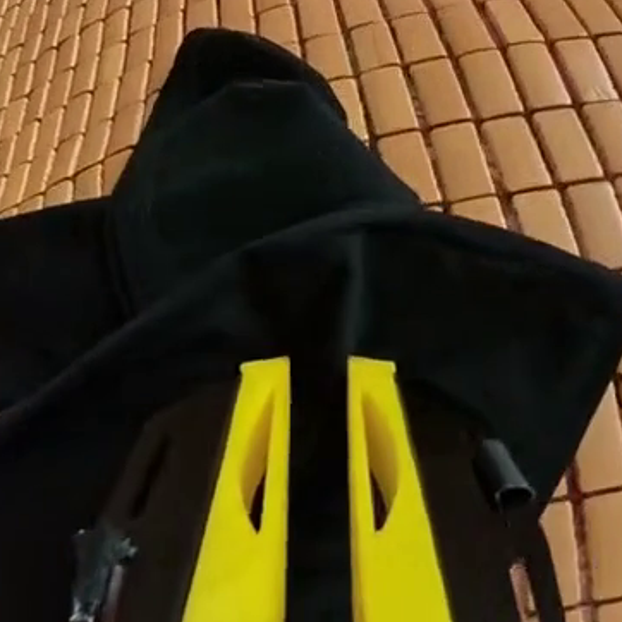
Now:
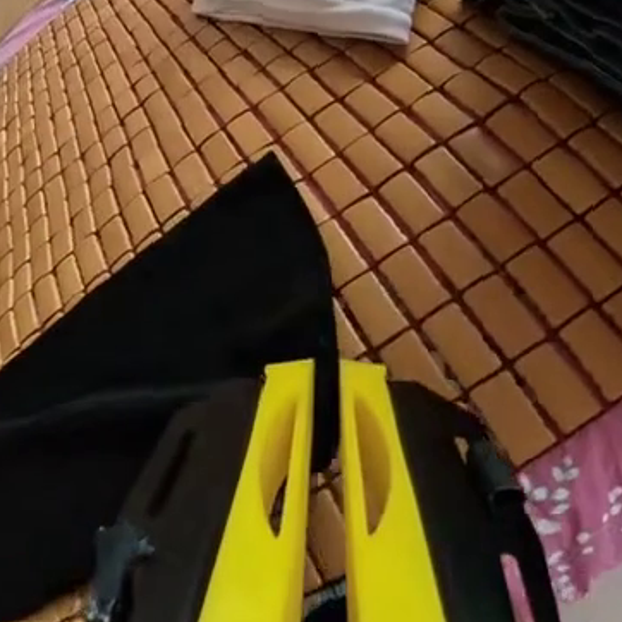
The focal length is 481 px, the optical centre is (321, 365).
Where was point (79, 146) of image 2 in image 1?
out of view
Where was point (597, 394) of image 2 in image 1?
out of view
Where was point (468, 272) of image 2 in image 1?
out of view
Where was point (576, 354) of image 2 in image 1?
out of view
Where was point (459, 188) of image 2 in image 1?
out of view
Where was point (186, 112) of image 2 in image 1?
out of view
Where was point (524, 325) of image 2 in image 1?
out of view
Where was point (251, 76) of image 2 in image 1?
out of view
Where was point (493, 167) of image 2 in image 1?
out of view
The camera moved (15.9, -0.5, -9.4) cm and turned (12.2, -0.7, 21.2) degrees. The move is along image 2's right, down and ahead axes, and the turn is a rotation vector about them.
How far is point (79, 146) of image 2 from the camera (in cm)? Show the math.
In image 1: out of view, so can't triangulate
Depth ≈ 38.0 cm
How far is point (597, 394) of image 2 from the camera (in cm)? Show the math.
In image 1: out of view, so can't triangulate
Depth ≈ 17.8 cm
